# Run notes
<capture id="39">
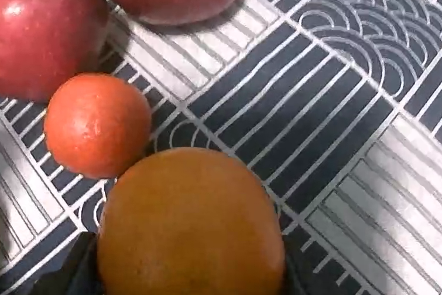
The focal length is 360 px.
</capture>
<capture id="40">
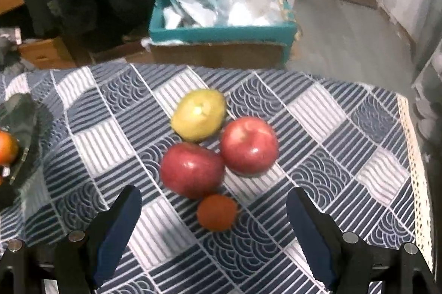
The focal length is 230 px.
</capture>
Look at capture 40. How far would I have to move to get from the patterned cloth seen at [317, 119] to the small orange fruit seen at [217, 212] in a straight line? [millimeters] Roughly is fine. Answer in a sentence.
Measured in 3D, the distance from the patterned cloth seen at [317, 119] to the small orange fruit seen at [217, 212] is 205 mm.

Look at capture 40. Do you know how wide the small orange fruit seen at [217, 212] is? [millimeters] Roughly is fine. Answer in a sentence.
Measured across, the small orange fruit seen at [217, 212] comes to 45 mm.

